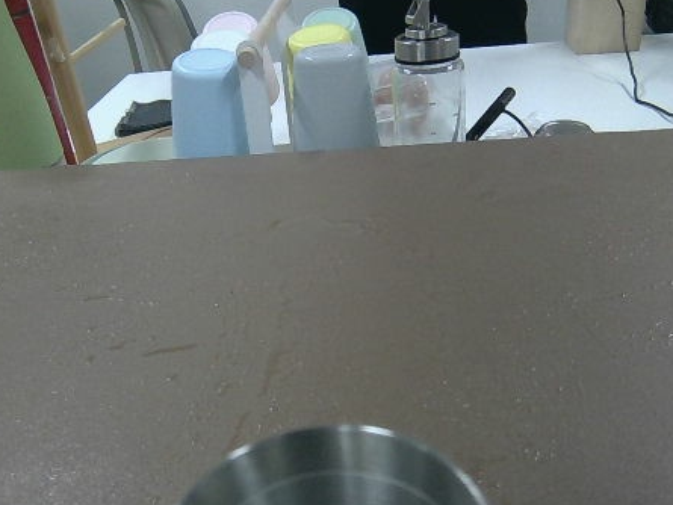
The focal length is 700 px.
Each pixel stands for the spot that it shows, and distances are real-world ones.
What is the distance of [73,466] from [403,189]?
275 millimetres

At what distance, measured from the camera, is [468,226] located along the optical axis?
0.414 metres

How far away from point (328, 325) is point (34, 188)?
300 mm

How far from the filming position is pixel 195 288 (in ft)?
1.243

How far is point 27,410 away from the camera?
301 mm

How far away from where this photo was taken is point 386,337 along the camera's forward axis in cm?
32.4

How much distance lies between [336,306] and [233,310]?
5.2 centimetres

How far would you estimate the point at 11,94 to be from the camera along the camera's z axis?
22.99 inches

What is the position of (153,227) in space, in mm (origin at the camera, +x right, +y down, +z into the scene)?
(-116, -16, 449)

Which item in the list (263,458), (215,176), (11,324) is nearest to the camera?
(263,458)

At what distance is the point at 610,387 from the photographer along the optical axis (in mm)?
282

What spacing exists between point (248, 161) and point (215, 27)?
0.683 feet

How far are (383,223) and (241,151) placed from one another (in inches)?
8.03

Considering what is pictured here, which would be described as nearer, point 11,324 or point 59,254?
point 11,324

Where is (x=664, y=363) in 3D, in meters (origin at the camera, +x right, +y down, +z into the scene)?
(0.137, 0.047, 0.291)

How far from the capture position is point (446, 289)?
0.356m

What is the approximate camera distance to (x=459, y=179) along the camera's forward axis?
18.61 inches

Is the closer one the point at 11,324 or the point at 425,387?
the point at 425,387

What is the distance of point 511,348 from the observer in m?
0.309

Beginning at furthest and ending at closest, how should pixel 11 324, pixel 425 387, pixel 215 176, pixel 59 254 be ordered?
pixel 215 176
pixel 59 254
pixel 11 324
pixel 425 387

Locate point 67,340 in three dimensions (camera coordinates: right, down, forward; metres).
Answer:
(-0.133, 0.044, 0.346)

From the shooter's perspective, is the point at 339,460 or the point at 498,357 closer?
the point at 339,460

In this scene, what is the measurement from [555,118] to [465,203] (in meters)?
0.474
